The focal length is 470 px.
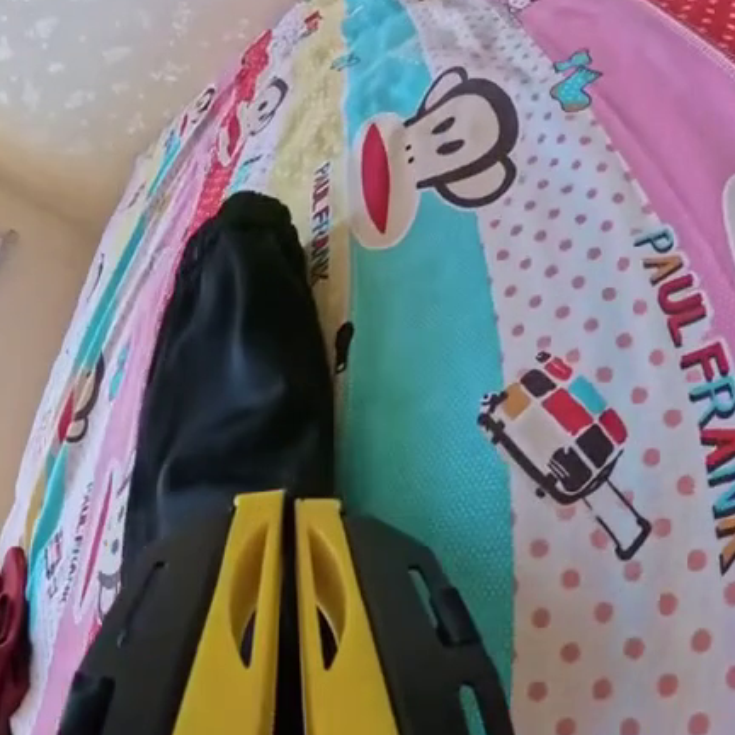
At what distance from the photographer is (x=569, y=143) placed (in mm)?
310

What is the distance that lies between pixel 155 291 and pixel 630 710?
719 millimetres

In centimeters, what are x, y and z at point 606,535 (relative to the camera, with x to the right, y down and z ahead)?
(10.4, 6.3, 18.2)

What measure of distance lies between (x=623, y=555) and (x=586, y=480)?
37mm

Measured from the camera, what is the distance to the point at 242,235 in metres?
0.363

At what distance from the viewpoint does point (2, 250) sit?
1.367m

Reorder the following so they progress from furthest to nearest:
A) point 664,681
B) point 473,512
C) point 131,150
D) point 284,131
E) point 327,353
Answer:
point 131,150
point 284,131
point 327,353
point 473,512
point 664,681

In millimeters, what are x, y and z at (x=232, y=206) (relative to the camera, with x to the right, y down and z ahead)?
(-107, -139, 390)

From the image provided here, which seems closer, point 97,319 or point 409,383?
point 409,383

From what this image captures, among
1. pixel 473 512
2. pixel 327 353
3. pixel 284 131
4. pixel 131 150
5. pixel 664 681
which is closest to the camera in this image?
pixel 664 681

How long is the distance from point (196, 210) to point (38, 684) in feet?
2.414

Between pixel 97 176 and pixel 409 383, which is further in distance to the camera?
pixel 97 176

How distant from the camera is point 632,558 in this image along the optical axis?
0.171 m

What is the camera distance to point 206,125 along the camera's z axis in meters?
0.994

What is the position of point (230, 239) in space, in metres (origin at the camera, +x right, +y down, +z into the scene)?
(-0.101, -0.103, 0.363)

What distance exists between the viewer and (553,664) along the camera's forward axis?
16.3 cm

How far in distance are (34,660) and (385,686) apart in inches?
26.26

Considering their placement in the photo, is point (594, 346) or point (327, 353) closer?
point (594, 346)

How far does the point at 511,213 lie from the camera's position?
313 millimetres

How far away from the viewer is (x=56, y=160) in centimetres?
143.4

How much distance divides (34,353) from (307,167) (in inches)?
51.04

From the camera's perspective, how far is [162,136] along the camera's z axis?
52.49 inches

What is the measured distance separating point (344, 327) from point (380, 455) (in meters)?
0.114
